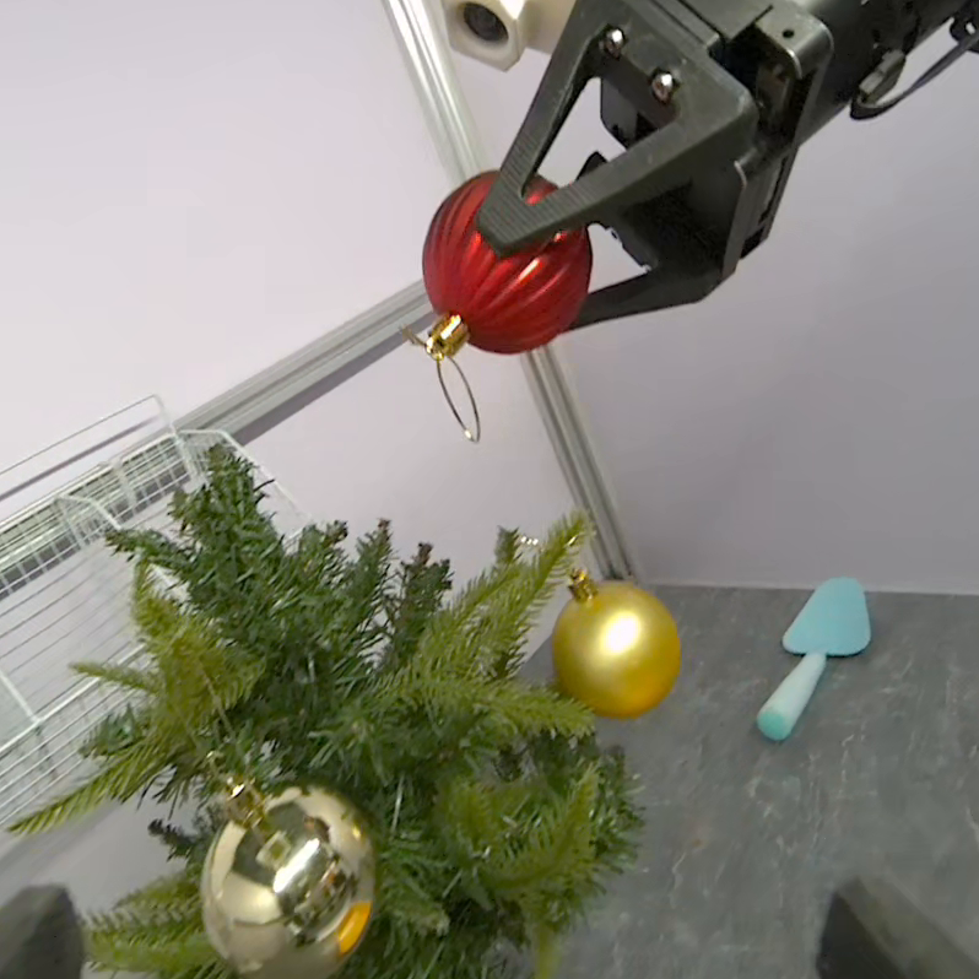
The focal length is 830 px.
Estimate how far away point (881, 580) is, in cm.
79.9
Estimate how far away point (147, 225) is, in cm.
69.7
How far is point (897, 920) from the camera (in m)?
0.084
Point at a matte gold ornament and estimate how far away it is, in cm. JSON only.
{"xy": [614, 632], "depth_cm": 35.6}
